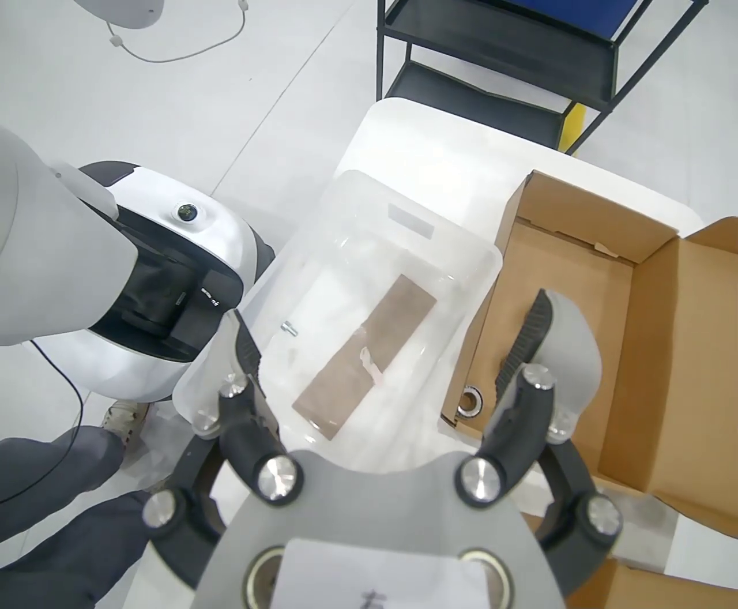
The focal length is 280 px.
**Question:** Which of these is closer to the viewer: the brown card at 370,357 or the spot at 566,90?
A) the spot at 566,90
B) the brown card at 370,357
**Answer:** B)

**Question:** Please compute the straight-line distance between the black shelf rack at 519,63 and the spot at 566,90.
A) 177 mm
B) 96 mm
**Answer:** A)

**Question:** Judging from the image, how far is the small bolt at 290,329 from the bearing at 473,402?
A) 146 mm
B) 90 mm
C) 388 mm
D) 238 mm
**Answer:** D)

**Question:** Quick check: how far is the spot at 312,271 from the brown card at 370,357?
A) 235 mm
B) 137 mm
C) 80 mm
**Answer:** B)

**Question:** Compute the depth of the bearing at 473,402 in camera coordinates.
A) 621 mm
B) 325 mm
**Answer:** B)

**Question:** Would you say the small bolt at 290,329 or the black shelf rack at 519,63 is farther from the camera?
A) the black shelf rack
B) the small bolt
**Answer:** A)

